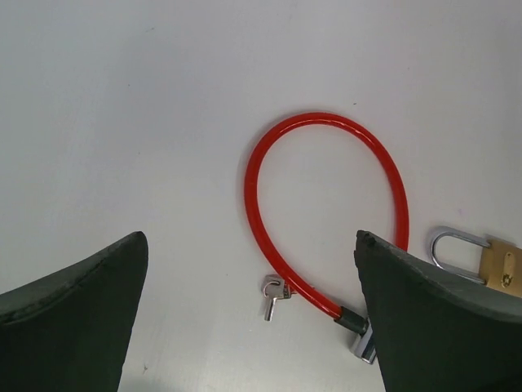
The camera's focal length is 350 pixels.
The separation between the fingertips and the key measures 7.7 inches.
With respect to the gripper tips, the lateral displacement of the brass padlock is 10.5 inches right.
